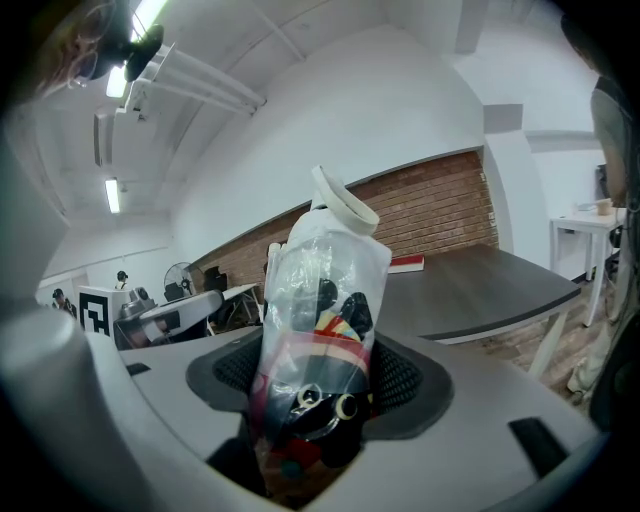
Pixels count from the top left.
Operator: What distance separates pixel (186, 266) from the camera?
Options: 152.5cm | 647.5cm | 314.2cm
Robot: 314.2cm
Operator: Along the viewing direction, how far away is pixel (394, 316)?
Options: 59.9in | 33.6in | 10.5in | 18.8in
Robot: 18.8in
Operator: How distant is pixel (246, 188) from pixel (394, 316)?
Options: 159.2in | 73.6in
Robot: 73.6in
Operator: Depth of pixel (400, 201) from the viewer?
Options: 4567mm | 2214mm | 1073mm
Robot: 1073mm
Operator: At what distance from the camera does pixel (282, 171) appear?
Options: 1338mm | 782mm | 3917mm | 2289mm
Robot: 1338mm
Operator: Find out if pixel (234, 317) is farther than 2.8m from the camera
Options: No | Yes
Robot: No
